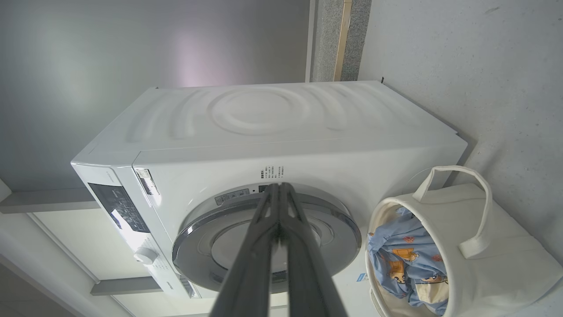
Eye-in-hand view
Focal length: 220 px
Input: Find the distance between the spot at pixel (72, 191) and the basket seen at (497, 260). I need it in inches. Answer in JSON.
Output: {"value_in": 82.1}
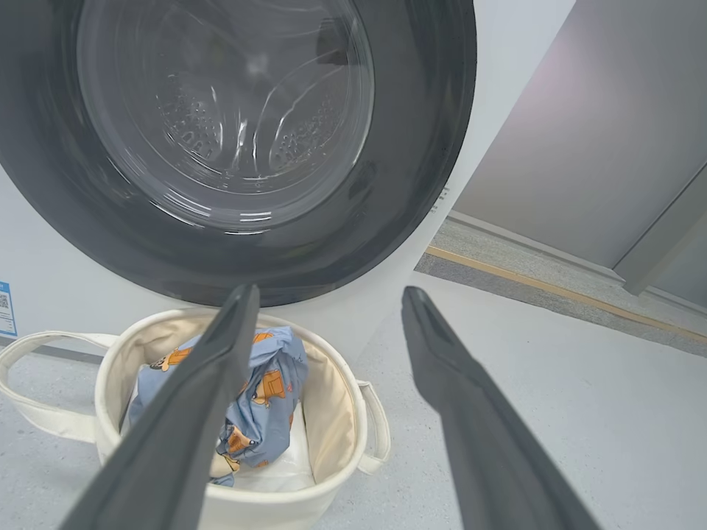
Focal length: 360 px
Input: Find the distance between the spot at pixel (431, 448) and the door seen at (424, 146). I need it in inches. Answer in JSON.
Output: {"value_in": 23.0}
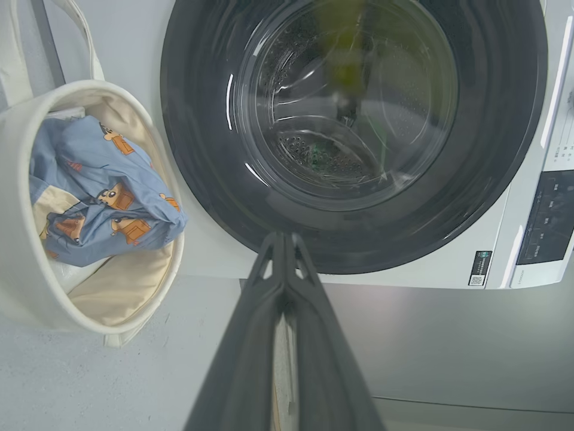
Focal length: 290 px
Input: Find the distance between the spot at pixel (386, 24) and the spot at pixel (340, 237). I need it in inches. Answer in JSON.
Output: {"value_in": 11.6}
